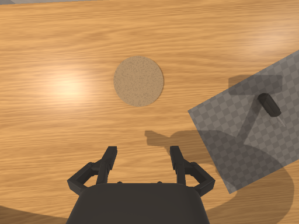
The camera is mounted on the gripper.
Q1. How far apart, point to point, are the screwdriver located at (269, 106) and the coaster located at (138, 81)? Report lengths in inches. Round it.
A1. 10 inches.

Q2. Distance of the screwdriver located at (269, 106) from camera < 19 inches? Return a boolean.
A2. True

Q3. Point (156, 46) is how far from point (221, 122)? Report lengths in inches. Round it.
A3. 8 inches.

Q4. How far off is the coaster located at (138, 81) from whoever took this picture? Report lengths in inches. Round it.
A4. 10 inches.

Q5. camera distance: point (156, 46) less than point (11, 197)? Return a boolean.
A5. True

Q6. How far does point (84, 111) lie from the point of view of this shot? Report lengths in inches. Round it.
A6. 10 inches.

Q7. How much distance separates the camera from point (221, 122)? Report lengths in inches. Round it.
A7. 11 inches.

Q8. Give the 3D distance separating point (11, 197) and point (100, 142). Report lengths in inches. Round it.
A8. 9 inches.

